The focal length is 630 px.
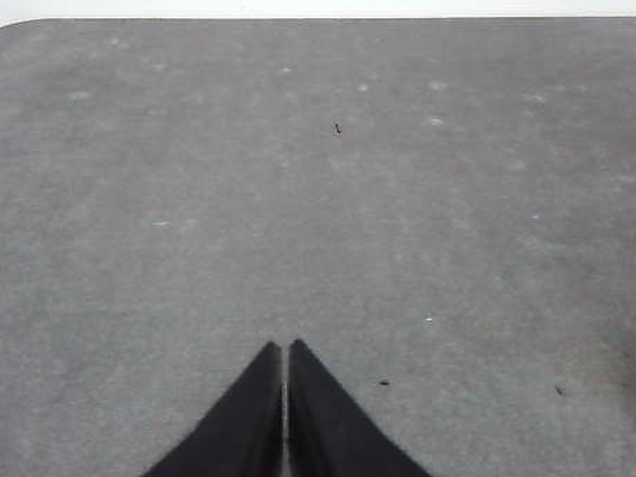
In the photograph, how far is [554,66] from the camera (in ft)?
1.929

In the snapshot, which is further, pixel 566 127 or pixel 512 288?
pixel 566 127

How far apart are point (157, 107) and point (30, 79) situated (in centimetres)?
13.4

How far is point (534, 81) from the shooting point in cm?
55.8

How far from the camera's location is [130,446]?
0.799 ft

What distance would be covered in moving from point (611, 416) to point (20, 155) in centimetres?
38.1

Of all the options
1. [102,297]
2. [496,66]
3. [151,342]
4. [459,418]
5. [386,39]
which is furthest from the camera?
[386,39]

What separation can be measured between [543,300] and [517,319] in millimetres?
22

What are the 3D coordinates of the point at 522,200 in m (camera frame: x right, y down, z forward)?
(0.125, -0.024, 0.398)

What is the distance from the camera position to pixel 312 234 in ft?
1.187

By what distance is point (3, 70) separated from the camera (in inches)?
21.77

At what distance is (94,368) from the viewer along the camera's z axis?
0.274 m

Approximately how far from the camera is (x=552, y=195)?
404 millimetres

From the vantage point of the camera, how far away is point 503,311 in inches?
12.39

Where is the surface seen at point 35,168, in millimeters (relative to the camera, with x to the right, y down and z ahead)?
(-187, -46, 412)

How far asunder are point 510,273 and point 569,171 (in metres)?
0.129

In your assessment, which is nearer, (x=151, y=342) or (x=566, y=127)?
(x=151, y=342)

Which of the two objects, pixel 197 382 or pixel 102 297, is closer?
pixel 197 382

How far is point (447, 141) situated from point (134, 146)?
0.224m

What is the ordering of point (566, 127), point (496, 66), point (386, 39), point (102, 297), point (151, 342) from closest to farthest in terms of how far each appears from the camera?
point (151, 342) → point (102, 297) → point (566, 127) → point (496, 66) → point (386, 39)

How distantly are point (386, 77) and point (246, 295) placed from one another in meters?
0.311

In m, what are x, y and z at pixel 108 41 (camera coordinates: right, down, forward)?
(-0.212, -0.200, 0.625)

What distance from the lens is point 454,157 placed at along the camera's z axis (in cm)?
44.1
